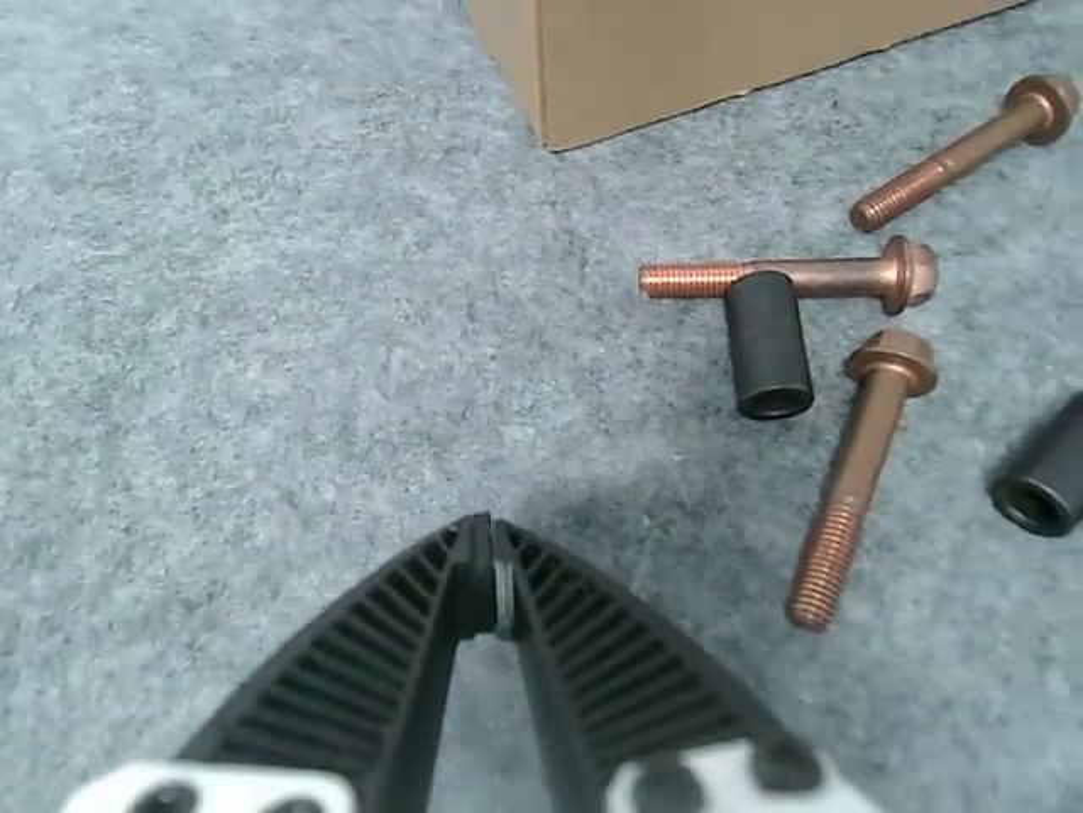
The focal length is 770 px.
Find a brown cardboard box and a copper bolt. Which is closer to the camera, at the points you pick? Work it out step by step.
Brown cardboard box: at (596, 68), depth: about 18.6 cm
Copper bolt: at (892, 368), depth: about 16.6 cm
Comparison: 16.6 < 18.6
Closer: copper bolt
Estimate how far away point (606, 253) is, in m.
0.191
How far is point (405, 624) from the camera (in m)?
0.102
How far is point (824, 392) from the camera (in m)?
0.173
